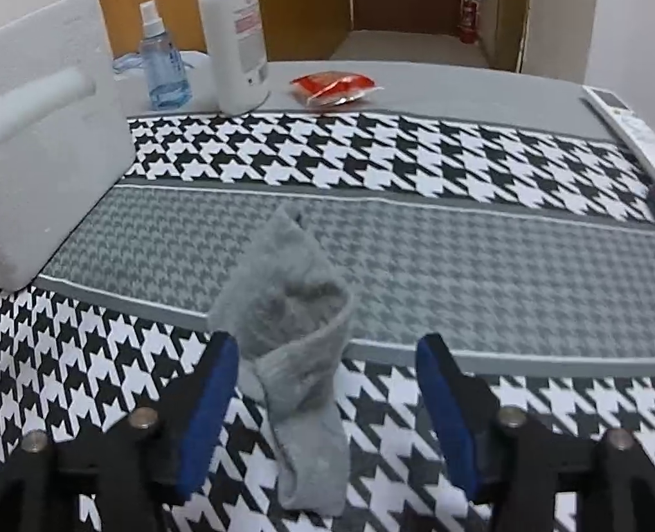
> how far apart the blue spray bottle at (x=161, y=59) and the remote at (x=634, y=130)
[A] 15.2 cm
[B] 49.6 cm
[C] 89.6 cm
[D] 27.4 cm
B
> Checking: how far is the red packet at (x=335, y=88) from my camera right now?
[A] 15.3 cm
[B] 33.4 cm
B
> Distance from the white pump bottle at (x=232, y=33) to the red packet at (x=335, y=88)?
[A] 36.5 cm
[B] 10.8 cm
[C] 24.4 cm
[D] 16.2 cm
B
> Please tell me the depth of the white pump bottle at (x=232, y=33) as seen from the camera.
[A] 17.5 cm
[B] 10.2 cm
[C] 5.9 cm
[D] 30.1 cm
D
